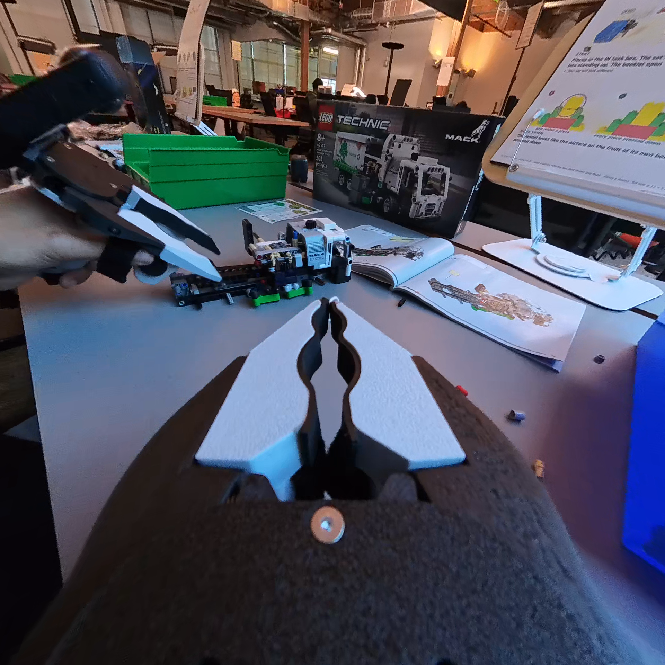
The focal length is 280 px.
<question>From this vantage point, how far off is point <469, 379>? Answer in a sentence.</question>
<answer>In this image, the depth of point <469, 379> is roughly 0.252 meters.</answer>
<question>Which is the far one, point <24, 381> or point <615, 495>? Answer in a sentence.</question>
<answer>Comparing how far point <24, 381> and point <615, 495> are from the camera, the farther is point <24, 381>.</answer>
<question>Looking at this photo, would you say point <26, 585> is nearer to the camera than point <413, 231>?</question>
<answer>yes</answer>
<question>Please report the distance between the lens and point <399, 248>. Answer in a sentence.</question>
<answer>Along the camera's viewing axis, point <399, 248> is 0.434 meters out.</answer>
<question>how far away is point <170, 117> from the camera in this shot
Answer in a sentence.</question>
<answer>From the lens, point <170, 117> is about 4.356 meters away.</answer>
